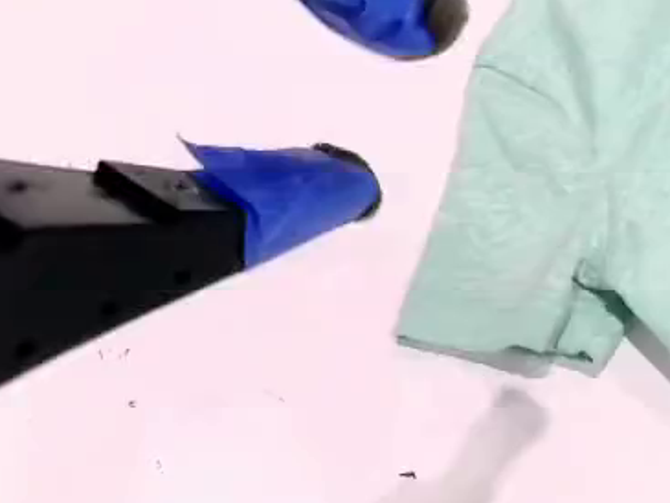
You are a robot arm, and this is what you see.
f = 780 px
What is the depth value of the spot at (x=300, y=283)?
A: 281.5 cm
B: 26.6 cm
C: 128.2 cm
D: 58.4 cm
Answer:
B
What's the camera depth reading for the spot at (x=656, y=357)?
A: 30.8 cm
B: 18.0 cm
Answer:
B
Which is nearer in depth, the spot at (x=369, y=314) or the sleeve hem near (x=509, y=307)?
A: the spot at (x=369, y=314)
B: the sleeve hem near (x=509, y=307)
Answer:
B
